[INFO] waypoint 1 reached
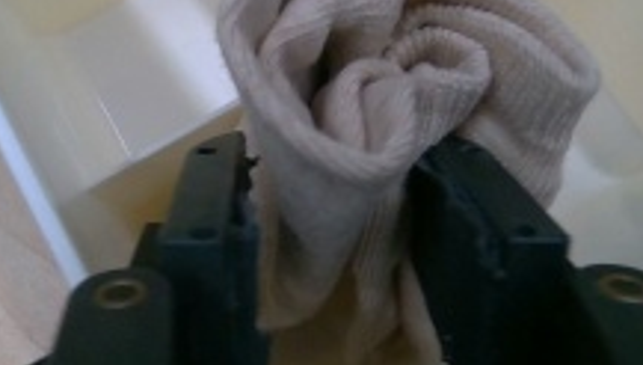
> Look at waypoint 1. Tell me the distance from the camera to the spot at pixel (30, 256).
about 15.6 cm
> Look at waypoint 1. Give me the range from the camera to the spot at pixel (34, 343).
about 15.2 cm
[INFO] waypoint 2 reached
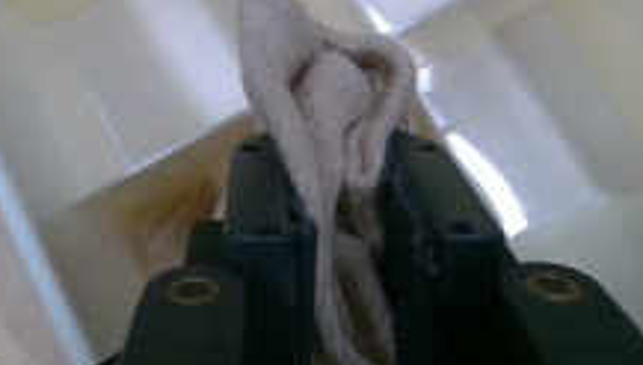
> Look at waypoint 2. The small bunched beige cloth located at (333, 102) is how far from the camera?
about 9.5 cm
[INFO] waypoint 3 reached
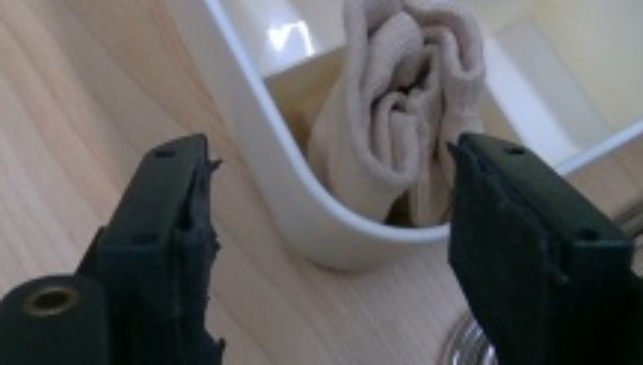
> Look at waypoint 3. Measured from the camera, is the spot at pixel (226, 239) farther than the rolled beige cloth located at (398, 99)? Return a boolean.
true
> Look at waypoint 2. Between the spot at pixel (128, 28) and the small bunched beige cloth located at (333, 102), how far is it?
about 9.0 cm
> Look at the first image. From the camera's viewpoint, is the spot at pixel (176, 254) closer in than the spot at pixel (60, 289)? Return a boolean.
true
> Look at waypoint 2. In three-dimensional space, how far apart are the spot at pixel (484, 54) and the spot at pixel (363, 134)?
about 8.6 cm
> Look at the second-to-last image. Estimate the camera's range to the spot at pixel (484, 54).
about 17.1 cm
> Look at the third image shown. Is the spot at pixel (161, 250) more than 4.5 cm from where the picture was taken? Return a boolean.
true
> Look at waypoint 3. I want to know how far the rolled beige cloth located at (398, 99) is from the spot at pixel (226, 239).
about 8.2 cm
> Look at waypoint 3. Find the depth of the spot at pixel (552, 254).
about 7.3 cm
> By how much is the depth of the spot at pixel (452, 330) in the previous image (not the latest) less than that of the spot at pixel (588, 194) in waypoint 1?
9.1 cm
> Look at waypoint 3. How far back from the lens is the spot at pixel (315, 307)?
about 20.3 cm
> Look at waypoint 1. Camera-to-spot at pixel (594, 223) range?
about 16.8 cm
